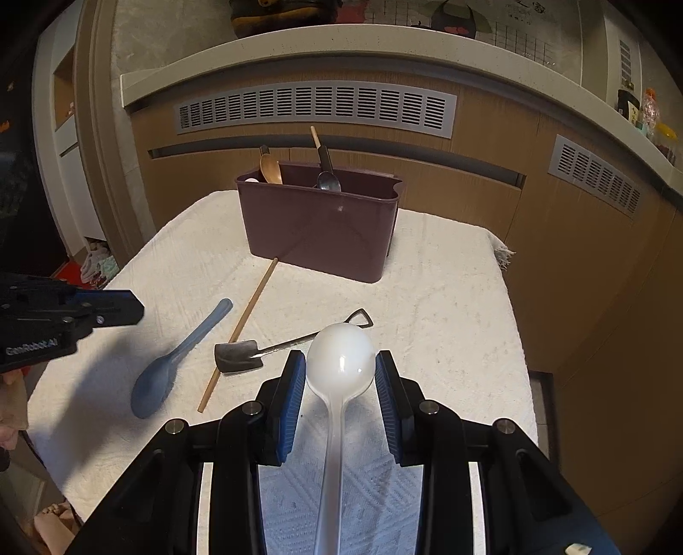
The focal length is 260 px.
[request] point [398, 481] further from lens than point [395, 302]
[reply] no
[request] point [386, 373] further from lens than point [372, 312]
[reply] no
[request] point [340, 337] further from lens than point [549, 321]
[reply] no
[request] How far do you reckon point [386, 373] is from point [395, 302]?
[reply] Going straight from point [386, 373] to point [395, 302] covers 18.6 cm.
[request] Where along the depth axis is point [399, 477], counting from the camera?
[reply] The z-distance from the camera to point [399, 477] is 14.9 cm.
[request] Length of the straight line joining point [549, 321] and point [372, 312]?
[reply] The straight-line distance between point [549, 321] and point [372, 312] is 57.0 cm.
